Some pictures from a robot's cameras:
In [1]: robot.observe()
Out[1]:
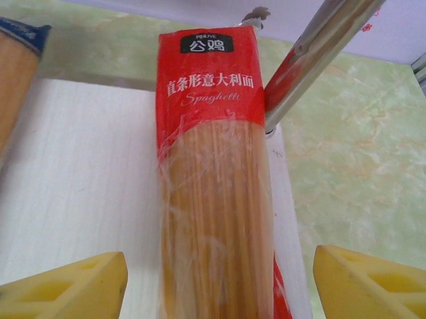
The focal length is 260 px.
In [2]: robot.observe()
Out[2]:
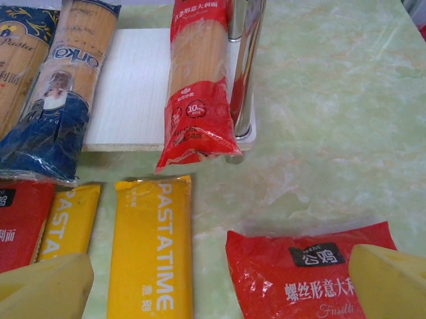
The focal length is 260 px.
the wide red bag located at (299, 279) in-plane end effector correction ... right 7.2 centimetres and down 11.6 centimetres
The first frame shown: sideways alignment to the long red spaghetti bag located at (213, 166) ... left 0.3 centimetres
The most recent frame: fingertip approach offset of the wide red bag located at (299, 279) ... 9.0 centimetres
